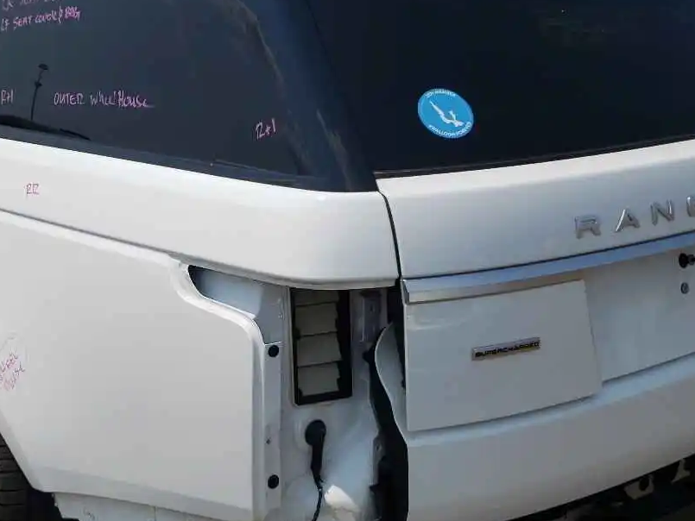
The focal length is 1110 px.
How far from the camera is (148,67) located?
239 centimetres

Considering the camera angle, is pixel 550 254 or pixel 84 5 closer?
pixel 550 254

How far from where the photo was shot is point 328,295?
6.82 feet

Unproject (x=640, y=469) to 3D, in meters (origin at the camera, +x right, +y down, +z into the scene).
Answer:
(0.61, 0.44, 2.40)

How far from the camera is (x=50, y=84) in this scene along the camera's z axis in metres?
2.63

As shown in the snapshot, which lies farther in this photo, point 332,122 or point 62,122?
point 62,122

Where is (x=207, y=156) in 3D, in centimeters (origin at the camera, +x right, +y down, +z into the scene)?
(-28, -21, 220)

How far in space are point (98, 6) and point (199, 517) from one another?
47.0 inches

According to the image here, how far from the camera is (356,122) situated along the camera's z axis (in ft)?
6.84

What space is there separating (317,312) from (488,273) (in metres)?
0.32

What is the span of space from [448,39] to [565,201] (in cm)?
42

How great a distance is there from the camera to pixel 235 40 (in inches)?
87.0

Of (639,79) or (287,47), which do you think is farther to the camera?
(639,79)

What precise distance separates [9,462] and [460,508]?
1.14m

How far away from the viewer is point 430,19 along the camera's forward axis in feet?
7.51

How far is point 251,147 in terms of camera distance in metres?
2.13

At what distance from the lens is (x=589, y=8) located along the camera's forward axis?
2.55 metres

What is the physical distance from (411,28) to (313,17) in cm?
21

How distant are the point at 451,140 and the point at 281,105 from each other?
34cm

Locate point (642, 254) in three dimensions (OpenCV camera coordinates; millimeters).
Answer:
(577, -11, 2251)

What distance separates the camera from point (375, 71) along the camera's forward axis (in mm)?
2170
